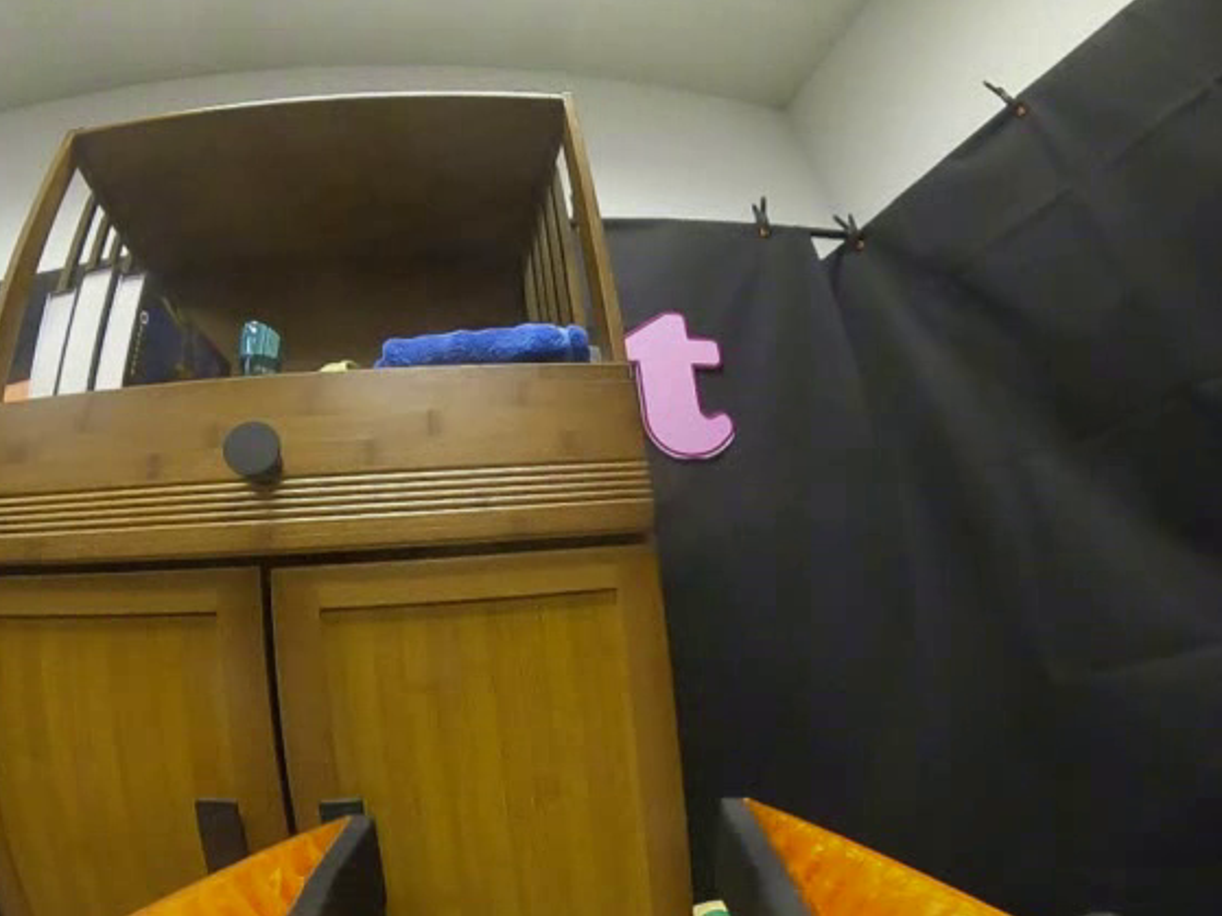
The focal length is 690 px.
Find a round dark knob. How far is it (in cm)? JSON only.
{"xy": [254, 442], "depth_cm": 45.5}
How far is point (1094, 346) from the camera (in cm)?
74.8
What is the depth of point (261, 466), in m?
0.45
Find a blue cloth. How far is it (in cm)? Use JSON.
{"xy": [517, 344], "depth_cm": 57.2}
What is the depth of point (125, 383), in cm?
57.1
